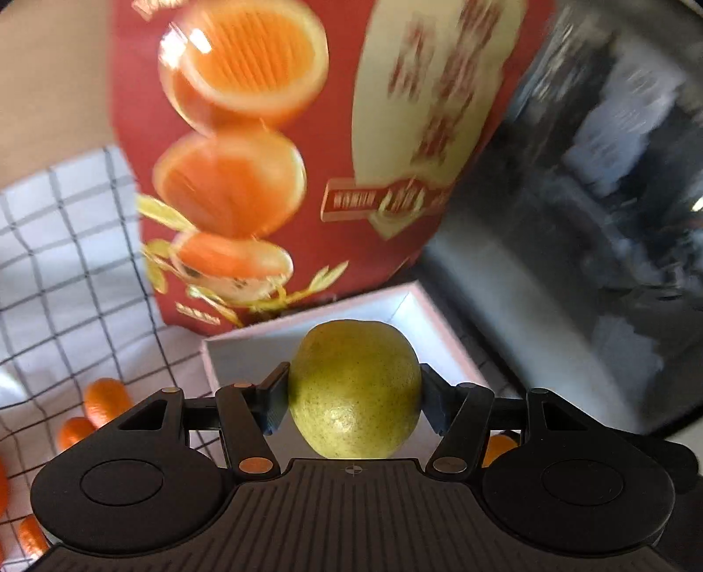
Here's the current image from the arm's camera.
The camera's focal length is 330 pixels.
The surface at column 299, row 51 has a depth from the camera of 11.0 cm.
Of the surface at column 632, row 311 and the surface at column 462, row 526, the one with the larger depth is the surface at column 632, row 311.
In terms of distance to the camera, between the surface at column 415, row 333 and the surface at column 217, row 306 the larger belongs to the surface at column 415, row 333.
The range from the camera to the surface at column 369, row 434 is 11.1 cm.
